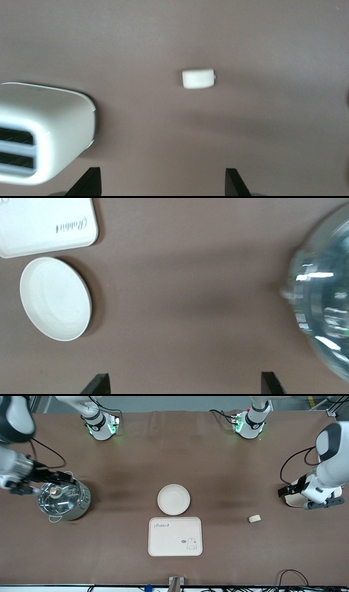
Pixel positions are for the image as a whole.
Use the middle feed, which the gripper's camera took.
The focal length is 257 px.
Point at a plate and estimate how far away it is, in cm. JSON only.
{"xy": [56, 298], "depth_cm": 61.0}
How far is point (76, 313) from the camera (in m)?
0.601
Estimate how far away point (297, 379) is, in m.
0.473
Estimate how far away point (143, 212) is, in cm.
48.1
